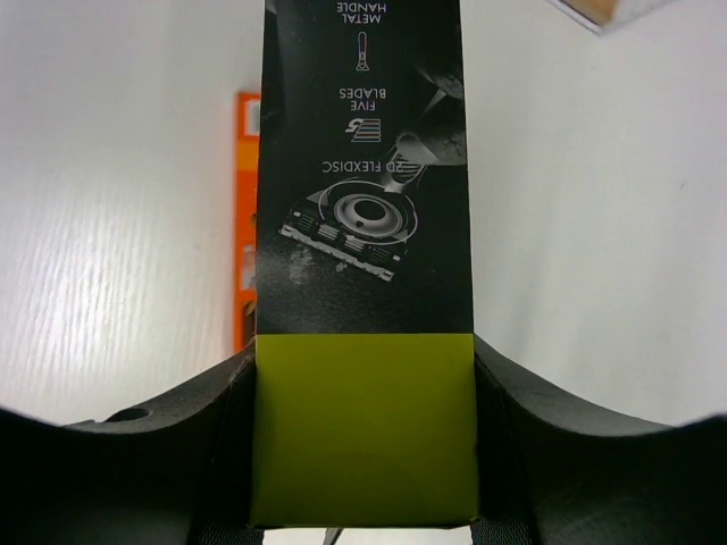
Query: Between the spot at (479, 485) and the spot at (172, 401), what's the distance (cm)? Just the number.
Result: 6.8
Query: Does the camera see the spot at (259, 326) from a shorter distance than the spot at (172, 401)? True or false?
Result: False
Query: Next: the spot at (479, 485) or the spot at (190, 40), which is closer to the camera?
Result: spot at (479, 485)
